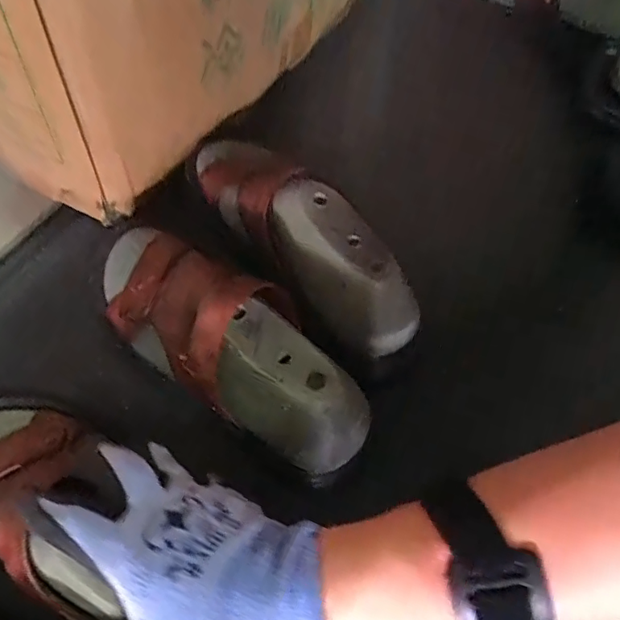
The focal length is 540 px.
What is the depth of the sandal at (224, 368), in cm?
39.1
